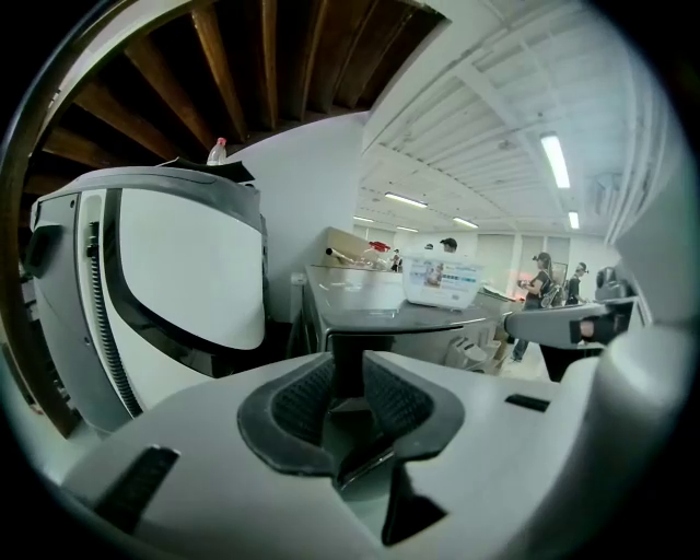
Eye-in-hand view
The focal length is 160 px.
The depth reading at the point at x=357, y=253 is 1.6 m.
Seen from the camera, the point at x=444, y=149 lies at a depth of 2.0 m.
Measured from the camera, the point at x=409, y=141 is 2.0 m away.
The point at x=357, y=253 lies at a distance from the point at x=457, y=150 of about 2.4 m.
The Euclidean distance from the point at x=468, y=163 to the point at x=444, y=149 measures 0.6 m.
